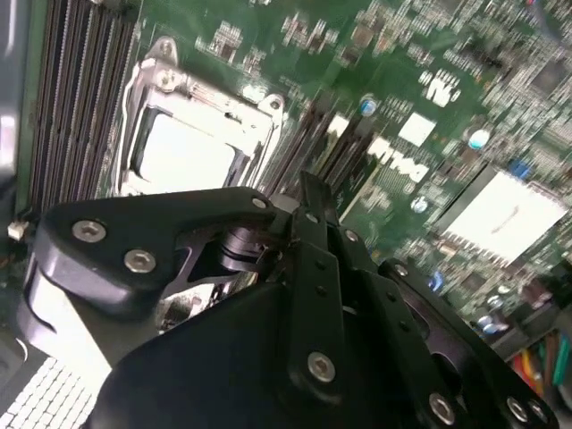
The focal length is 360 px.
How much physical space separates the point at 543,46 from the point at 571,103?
3.1cm

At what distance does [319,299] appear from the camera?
8.2 cm

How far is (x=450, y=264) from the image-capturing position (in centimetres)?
20.9

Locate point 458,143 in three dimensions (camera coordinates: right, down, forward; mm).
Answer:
(85, -33, 172)

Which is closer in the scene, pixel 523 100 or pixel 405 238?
pixel 523 100

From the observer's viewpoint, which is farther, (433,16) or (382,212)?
(382,212)

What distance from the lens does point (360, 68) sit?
15.9 cm

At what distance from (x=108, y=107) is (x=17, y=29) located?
48 millimetres

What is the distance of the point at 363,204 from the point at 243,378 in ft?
0.48

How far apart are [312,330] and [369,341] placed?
0.074 ft

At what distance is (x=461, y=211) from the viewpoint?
7.03 inches

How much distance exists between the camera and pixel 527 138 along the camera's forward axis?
16.8cm

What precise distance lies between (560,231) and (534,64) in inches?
3.69

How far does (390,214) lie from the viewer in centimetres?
19.6

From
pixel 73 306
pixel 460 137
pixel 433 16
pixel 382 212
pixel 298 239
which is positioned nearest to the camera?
pixel 73 306

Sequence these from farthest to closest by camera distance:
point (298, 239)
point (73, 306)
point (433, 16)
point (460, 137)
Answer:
point (460, 137), point (433, 16), point (298, 239), point (73, 306)

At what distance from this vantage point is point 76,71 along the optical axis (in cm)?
17.0

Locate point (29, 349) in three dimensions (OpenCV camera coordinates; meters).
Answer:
(-0.168, 0.091, 0.231)

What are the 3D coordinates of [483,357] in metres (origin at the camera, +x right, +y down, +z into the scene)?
(0.054, 0.039, 0.094)

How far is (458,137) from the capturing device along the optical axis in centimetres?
17.1

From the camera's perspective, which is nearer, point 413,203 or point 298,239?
point 298,239

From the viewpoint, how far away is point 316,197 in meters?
0.15

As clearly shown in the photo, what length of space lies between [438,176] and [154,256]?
0.506ft
